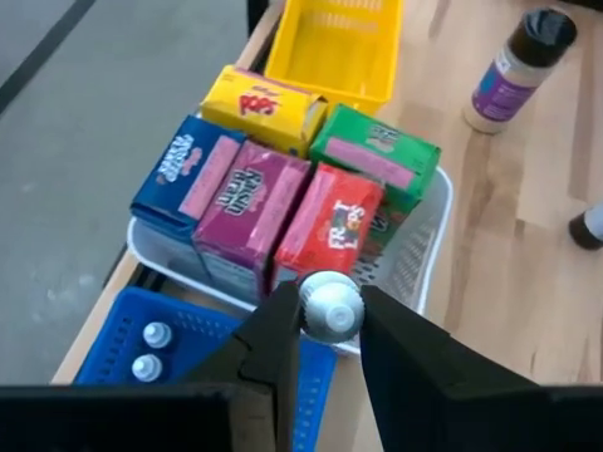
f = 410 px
Comparing how far the white bin at pixel (420, 269) and the small bottle at pixel (332, 305) are from the camera, the farther is the white bin.
Comparing how far point (354, 199) and the blue bin at pixel (126, 365) are from the camera, the farther is the blue bin at pixel (126, 365).
Comparing how far point (353, 211) and point (503, 72) are from the camera, the farther is point (503, 72).
Comparing how far point (343, 411) and point (173, 132) are from the camera, the farther is point (173, 132).
Comparing how far point (96, 52) and point (466, 21) are from the camera, the farther is point (96, 52).
